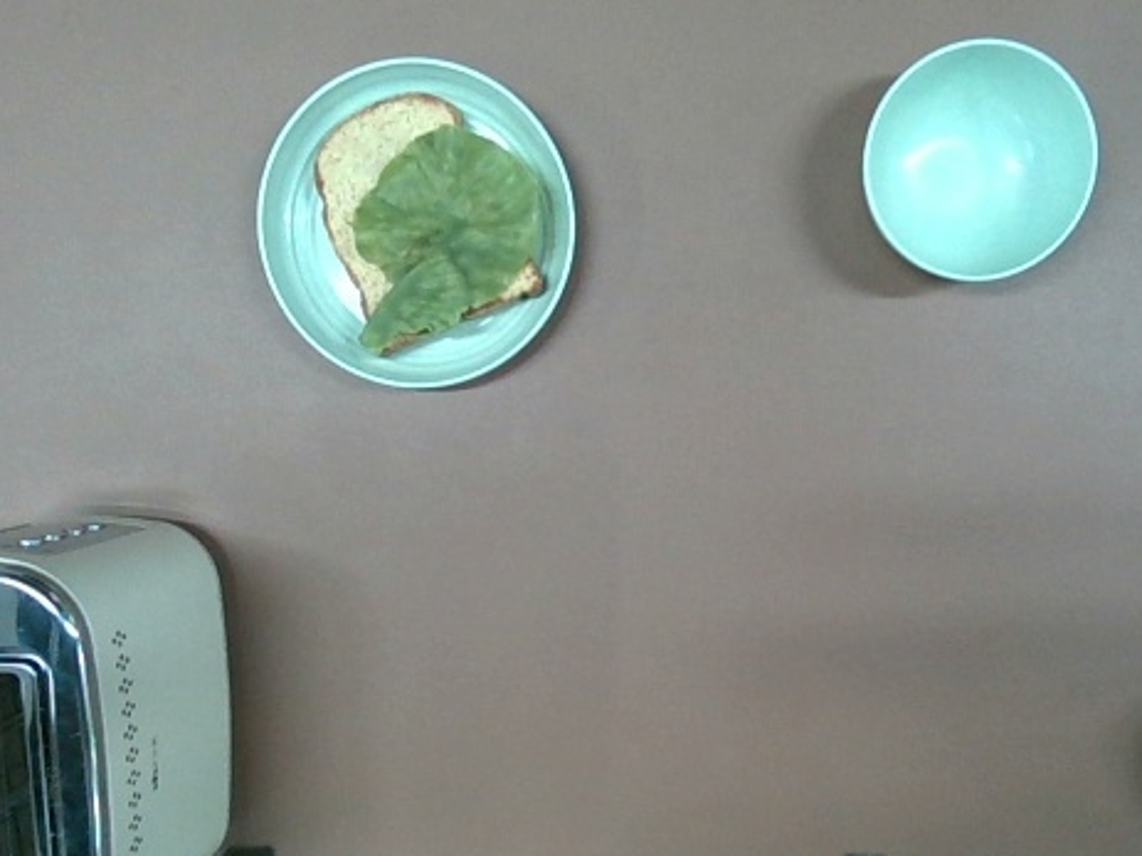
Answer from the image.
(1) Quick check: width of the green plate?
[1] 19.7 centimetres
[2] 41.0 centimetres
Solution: 1
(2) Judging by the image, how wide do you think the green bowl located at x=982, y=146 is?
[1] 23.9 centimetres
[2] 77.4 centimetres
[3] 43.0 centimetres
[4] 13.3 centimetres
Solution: 4
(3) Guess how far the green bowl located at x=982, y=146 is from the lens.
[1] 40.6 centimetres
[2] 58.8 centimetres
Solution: 2
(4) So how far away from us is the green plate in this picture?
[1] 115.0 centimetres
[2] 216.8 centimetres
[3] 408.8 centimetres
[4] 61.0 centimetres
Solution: 4
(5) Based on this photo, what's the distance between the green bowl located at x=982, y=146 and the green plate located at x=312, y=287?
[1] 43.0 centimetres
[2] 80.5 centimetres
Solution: 1
